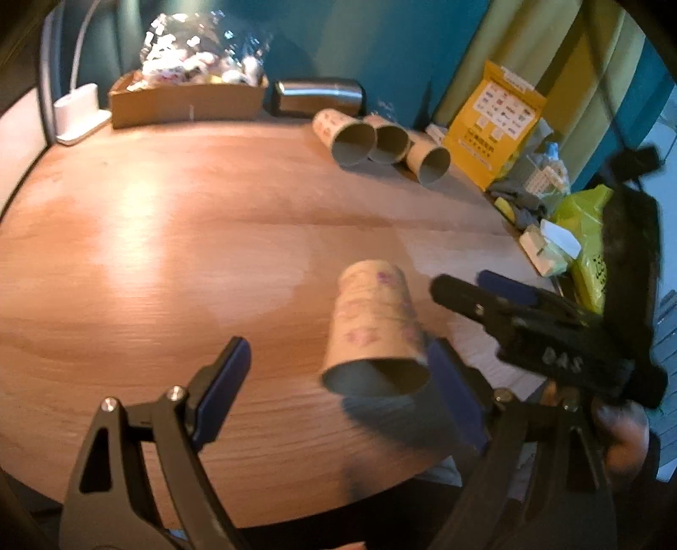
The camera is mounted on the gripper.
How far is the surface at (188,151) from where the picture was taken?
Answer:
Approximately 26.7 cm
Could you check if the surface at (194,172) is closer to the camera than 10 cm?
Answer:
No
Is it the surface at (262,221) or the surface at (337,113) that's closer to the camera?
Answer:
The surface at (262,221)
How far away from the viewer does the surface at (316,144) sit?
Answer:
Approximately 36.6 cm
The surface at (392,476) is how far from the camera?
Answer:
Approximately 14.7 cm
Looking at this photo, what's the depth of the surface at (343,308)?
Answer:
Approximately 16.2 cm
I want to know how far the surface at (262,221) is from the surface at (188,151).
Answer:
Approximately 16.1 cm
